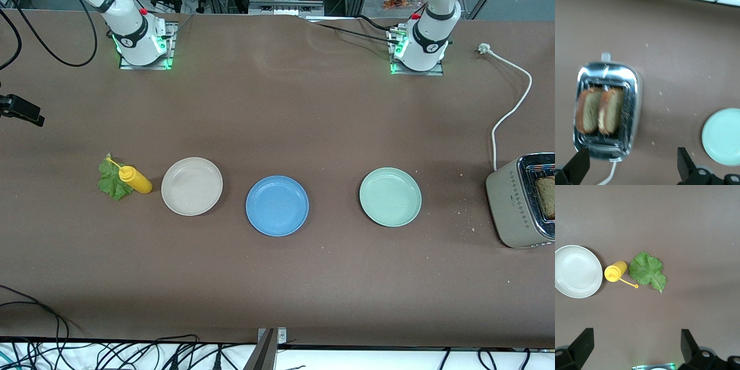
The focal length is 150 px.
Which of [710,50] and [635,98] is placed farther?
[710,50]

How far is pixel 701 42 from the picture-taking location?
52.4 cm

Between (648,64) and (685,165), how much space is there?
44.4 cm

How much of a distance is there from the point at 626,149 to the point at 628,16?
1.440 feet

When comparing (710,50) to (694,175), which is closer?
(694,175)

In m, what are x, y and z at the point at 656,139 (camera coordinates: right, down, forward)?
(0.033, 0.173, 0.545)

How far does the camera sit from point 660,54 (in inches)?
20.87

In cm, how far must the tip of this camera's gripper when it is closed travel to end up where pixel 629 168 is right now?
45.3

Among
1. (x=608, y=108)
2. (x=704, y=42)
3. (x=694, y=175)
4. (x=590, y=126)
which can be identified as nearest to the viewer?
(x=694, y=175)

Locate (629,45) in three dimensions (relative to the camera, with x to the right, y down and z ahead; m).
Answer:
(-0.063, -0.169, 0.531)

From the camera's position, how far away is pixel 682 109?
537mm

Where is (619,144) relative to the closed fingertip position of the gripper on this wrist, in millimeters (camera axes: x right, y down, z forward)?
(-54, 66, 204)

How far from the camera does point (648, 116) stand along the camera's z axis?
21.33 inches

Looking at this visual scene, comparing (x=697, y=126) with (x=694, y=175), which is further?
(x=697, y=126)

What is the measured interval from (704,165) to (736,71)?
1.165 feet

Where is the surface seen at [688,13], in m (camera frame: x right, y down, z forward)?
(0.143, -0.274, 0.520)

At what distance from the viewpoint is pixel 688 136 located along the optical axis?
0.541 meters

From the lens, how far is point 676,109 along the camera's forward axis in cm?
53.8

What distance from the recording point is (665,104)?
0.538 metres

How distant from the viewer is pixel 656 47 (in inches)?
20.83

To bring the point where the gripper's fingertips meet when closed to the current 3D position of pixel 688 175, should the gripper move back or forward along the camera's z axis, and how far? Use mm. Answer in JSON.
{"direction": "back", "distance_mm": 52}

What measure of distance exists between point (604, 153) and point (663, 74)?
12.50 inches

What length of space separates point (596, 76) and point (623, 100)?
0.088 metres

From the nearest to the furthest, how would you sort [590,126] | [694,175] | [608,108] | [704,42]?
[694,175] < [608,108] < [590,126] < [704,42]

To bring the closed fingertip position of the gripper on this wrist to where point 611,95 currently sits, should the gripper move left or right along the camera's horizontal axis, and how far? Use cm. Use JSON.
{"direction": "left", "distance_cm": 6.6}

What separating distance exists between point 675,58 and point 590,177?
549mm

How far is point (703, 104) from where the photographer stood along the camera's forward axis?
1.752ft
